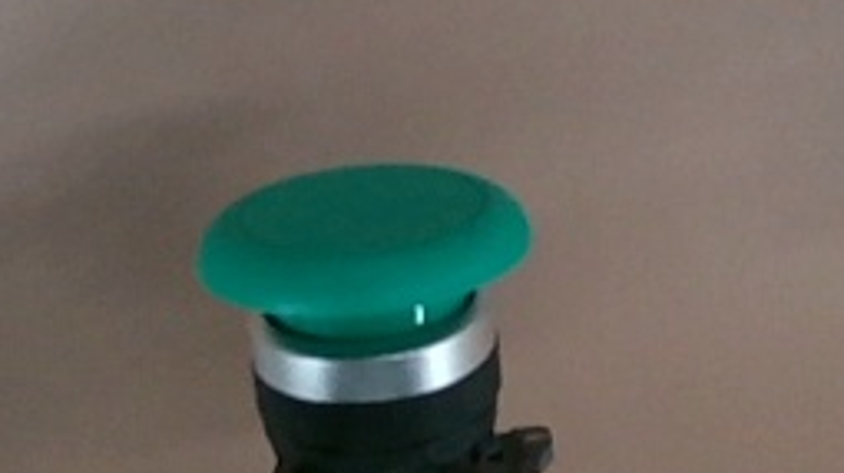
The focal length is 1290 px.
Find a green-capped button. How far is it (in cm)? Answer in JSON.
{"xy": [349, 253], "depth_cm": 14.5}
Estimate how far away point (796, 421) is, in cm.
31.1
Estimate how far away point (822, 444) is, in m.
0.31
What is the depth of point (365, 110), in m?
0.29
